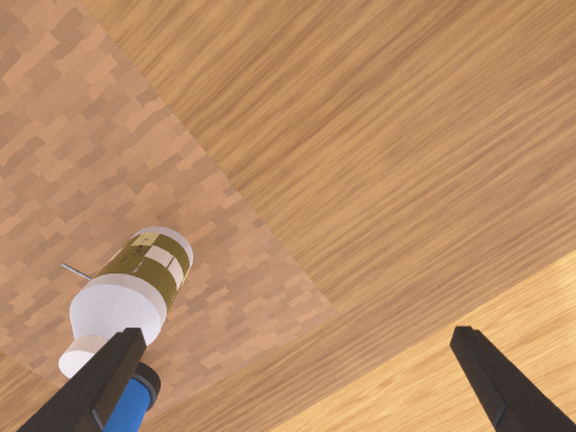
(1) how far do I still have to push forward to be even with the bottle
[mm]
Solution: 105 millimetres
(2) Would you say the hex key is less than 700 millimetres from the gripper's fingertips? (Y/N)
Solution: Y
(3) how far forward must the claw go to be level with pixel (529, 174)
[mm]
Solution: 230 millimetres
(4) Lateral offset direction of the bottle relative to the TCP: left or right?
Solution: Left
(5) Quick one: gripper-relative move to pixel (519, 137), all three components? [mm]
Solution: Right: 219 millimetres, then up: 15 millimetres, then forward: 230 millimetres
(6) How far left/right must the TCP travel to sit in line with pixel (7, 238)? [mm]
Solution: Left: 299 millimetres
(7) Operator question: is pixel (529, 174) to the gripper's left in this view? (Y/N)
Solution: N
